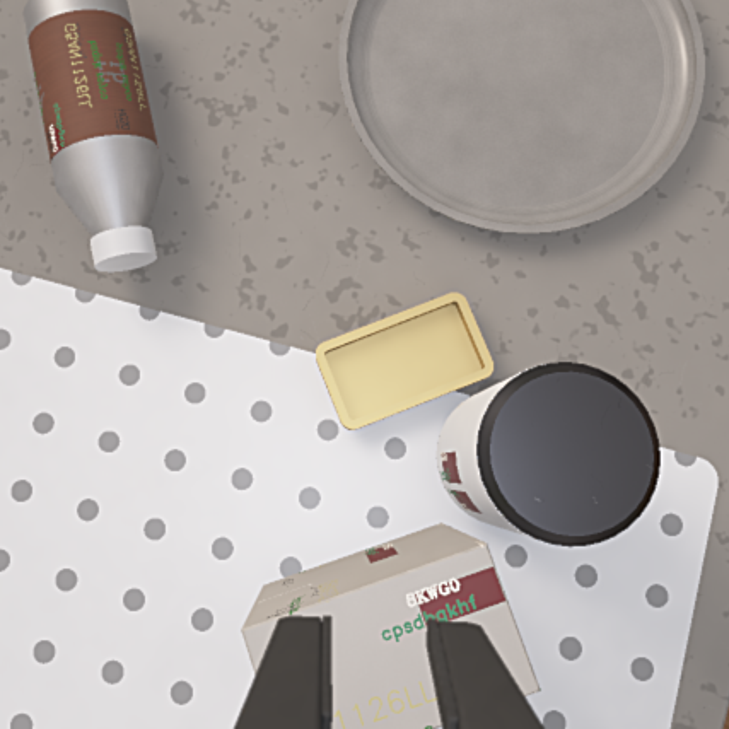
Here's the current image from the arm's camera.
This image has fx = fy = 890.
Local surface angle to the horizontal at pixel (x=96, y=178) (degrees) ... 27
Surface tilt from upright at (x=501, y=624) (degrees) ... 90
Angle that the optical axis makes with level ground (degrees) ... 83
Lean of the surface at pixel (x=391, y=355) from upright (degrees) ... 90
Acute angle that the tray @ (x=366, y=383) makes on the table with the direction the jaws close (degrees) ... 23
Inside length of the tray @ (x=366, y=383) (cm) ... 7
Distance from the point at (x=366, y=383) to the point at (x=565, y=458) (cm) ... 14
